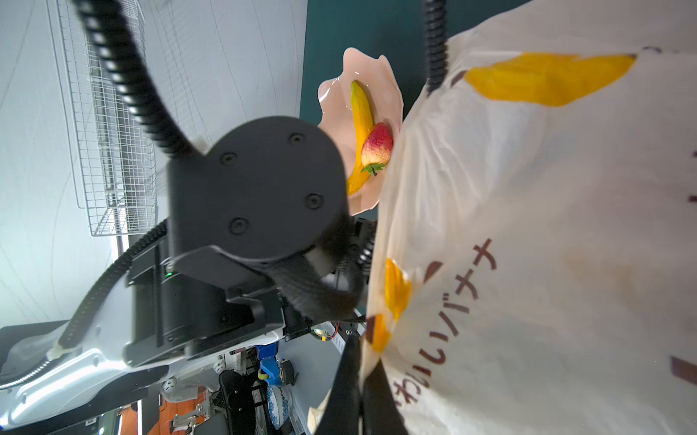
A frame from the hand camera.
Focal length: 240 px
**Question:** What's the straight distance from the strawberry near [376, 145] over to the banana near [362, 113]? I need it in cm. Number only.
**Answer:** 6.2

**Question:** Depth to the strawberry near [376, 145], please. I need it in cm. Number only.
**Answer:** 40.1

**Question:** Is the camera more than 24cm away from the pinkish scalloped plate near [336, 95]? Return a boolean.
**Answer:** True

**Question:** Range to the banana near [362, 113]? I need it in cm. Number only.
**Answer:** 41.6

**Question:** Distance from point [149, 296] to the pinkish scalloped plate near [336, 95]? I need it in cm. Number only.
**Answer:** 41.4

